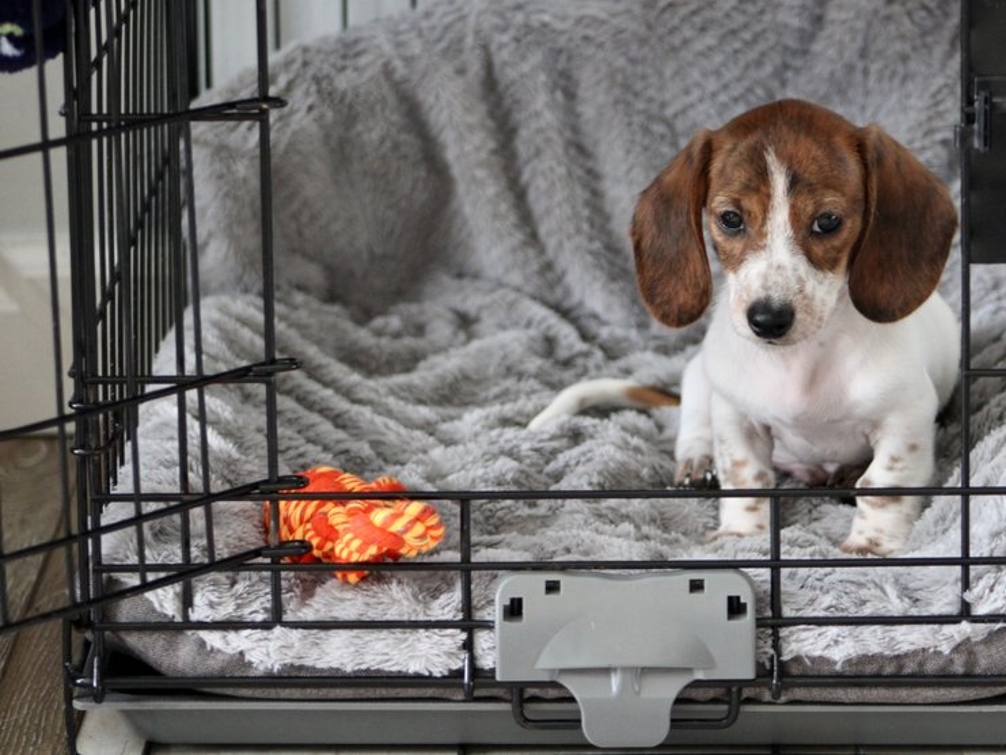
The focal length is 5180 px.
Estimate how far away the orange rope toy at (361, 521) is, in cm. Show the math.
Edges: (276, 527), (445, 527)
Real size: about 7.8 cm
Size in pixels = 445 - 276 = 169 px
Depth = focal length * real size / size in pixels = 5180 * 7.8 / 169 = 239.1 cm
